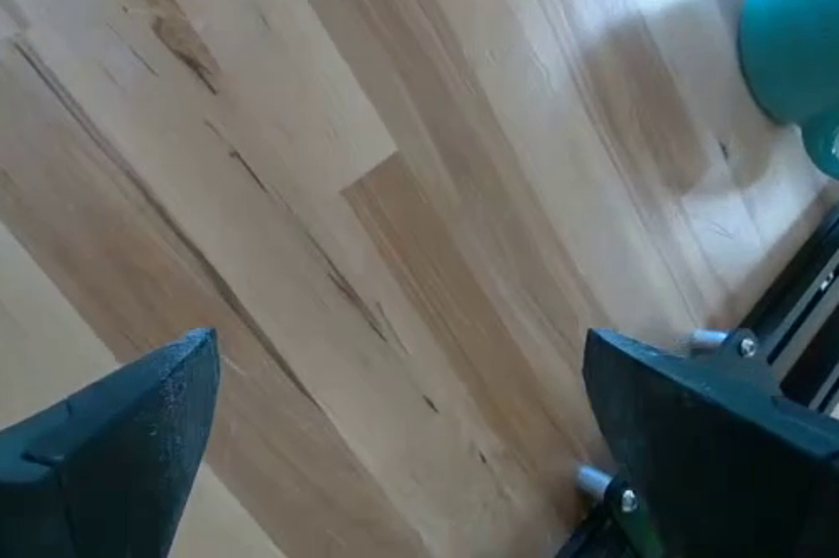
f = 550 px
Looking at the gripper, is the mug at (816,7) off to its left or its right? Right
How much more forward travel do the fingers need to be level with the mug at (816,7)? 0.209 meters
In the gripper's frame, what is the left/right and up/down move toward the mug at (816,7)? 0.224 meters to the right / 0.078 meters up
